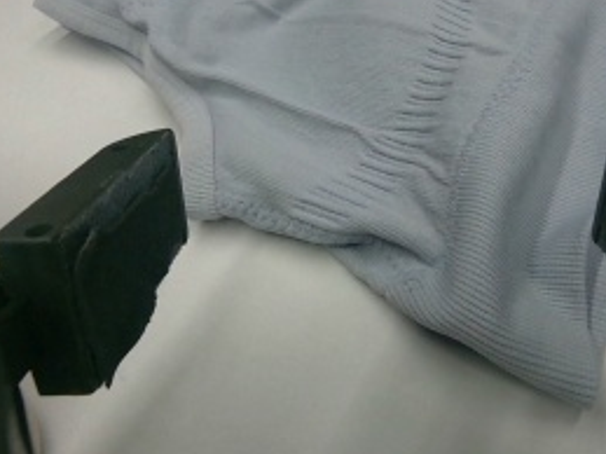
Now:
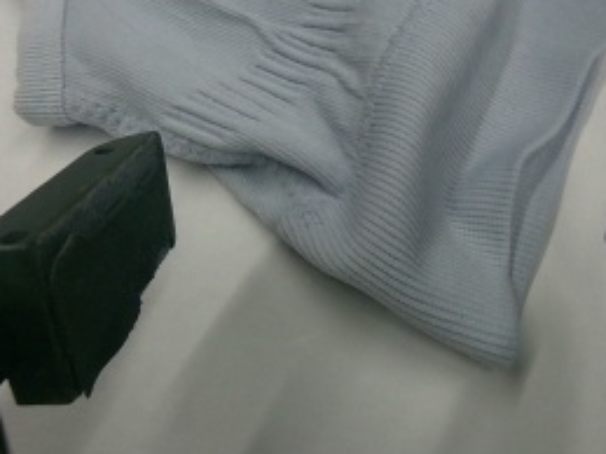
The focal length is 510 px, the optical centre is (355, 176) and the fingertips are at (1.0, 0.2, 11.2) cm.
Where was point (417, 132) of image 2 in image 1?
[496, 209]
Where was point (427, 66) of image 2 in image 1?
[499, 156]
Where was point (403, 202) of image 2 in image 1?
[488, 266]
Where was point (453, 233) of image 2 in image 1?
[534, 292]
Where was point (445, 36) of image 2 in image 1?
[513, 130]
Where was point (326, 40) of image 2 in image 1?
[415, 140]
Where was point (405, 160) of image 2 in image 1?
[487, 232]
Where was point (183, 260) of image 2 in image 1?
[310, 323]
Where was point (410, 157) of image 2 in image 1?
[491, 230]
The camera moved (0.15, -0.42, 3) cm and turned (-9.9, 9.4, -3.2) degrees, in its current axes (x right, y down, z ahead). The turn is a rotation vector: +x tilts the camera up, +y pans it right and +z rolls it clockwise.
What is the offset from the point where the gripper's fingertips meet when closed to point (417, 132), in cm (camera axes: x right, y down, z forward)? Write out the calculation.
Same point in image 1: (496, 209)
Lens distortion: small
Without the rotation = (496, 209) rotated by (9.9, -9.4, 3.2) degrees = (410, 126)
Shift in x = 410 - 417 = -7 px, too small to triangulate
Depth ~ 12.4 cm
Right of the camera = (x - centre x) * depth / focal length = (417 - 355) * 12.4 / 510 = 1.5 cm
Down from the camera = (y - centre y) * depth / focal length = (132 - 176) * 12.4 / 510 = -1.1 cm
From the fingertips = (right, down, depth) - fingertips = (1.5, -1.1, 12.4) - (1.0, 0.2, 11.2) = (0.5, -1.3, 1.2) cm
Between the fingers? no
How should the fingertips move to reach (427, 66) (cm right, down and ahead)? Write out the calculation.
Same point in image 1: (499, 156)
Lens distortion: small, but the shift is too small to rely on once the turn is undone
Depth ~ 13.3 cm
Right of the camera = (x - centre x) * depth / focal length = (427 - 355) * 13.3 / 510 = 1.9 cm
Down from the camera = (y - centre y) * depth / focal length = (66 - 176) * 13.3 / 510 = -2.9 cm
From the fingertips = (right, down, depth) - fingertips = (1.9, -2.9, 13.3) - (1.0, 0.2, 11.2) = (0.9, -3.1, 2.1) cm
Between the fingers? no
